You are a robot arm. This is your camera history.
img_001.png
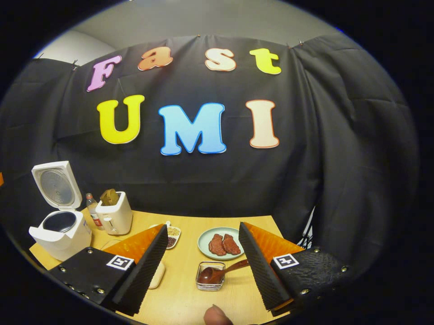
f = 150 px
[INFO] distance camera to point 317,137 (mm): 668
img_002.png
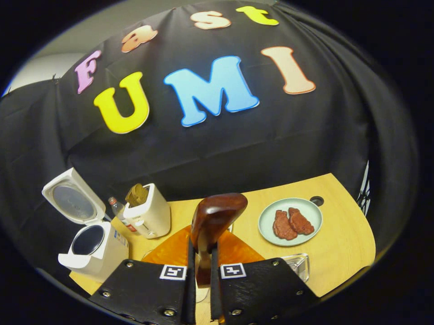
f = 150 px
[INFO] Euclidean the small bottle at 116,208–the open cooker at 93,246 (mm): 203
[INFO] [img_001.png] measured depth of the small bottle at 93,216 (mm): 435
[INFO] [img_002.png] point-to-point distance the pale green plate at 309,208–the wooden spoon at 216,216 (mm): 468
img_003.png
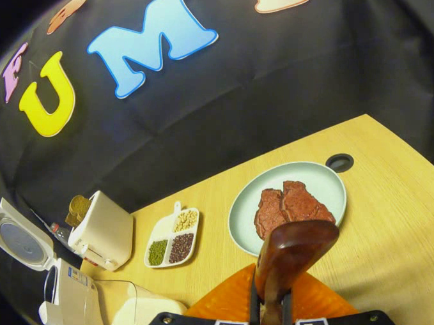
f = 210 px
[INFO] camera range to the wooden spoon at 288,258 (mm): 63
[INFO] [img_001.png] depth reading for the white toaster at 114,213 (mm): 453
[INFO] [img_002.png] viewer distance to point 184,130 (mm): 622
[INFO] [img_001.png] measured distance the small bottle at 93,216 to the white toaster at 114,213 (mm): 150
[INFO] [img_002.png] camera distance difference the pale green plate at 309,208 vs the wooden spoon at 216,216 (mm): 320
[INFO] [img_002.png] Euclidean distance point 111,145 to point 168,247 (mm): 779
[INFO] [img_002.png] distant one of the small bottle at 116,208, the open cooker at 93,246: small bottle
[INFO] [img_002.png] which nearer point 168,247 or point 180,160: point 168,247
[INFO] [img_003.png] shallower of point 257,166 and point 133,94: point 257,166
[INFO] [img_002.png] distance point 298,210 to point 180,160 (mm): 558
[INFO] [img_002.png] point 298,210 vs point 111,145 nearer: point 298,210
